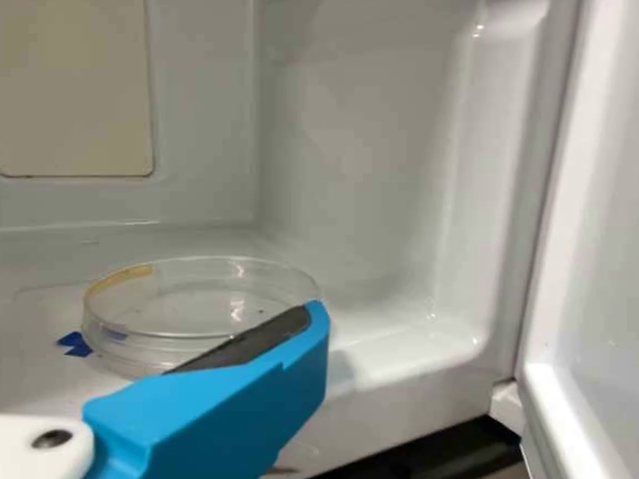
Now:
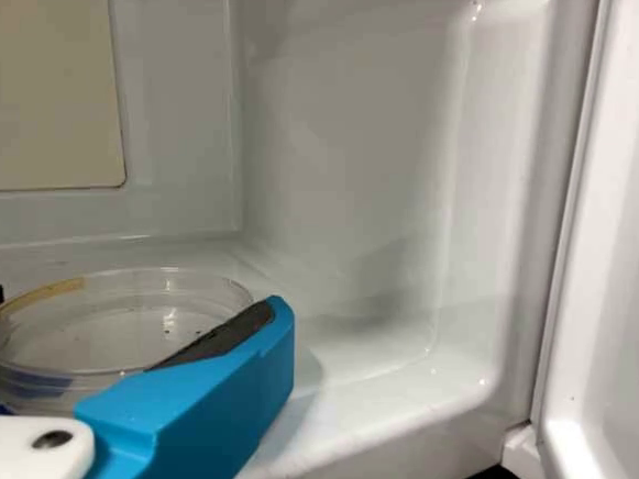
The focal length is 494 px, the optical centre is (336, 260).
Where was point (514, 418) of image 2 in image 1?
[501, 373]
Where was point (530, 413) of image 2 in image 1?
[514, 369]
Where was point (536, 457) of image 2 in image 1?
[518, 405]
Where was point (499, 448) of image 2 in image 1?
[487, 400]
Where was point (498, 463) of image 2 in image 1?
[486, 413]
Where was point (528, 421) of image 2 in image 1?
[513, 378]
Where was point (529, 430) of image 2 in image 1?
[514, 385]
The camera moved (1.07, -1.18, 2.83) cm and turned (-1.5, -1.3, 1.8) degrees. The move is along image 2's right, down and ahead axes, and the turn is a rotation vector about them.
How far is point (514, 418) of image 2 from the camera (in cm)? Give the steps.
In image 1: (501, 373)
Lens distortion: small
Without the rotation = (501, 373) rotated by (1.5, 1.3, -1.8) degrees = (516, 355)
Parallax in y = 355 − 418 = -63 px
Pixels from centre = 355 − 260 = 95 px
Depth = (focal length × move down − pixels from centre × move ahead) ÷ parallax = (494 × (-1.18) − 95 × 2.83) ÷ (-63) = (-582.92 − 268.85) ÷ (-63) = -851.77 ÷ (-63) = 13.5 cm
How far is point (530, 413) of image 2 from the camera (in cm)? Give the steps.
In image 1: (514, 369)
Lens distortion: small
Without the rotation = (514, 369) rotated by (1.5, 1.3, -1.8) degrees = (529, 351)
Parallax in y = 351 − 413 = -62 px
Pixels from centre = 351 − 260 = 91 px
Depth = (focal length × move down − pixels from centre × move ahead) ÷ parallax = (494 × (-1.18) − 91 × 2.83) ÷ (-62) = (-582.92 − 257.53) ÷ (-62) = -840.45 ÷ (-62) = 13.6 cm
